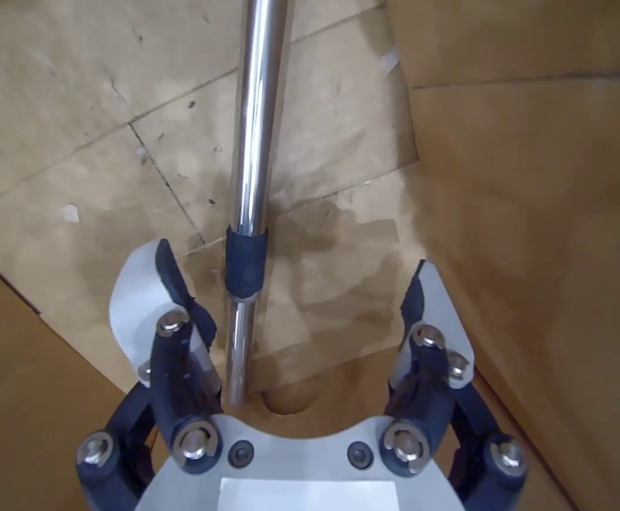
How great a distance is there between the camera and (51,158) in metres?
0.47

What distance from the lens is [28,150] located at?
1.499 ft

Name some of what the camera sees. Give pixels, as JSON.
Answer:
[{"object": "cardboard box", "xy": [528, 206]}, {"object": "dark band", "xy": [244, 266]}, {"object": "chrome rod", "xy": [253, 87]}]

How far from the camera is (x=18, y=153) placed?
45.8cm

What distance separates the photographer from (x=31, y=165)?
468mm
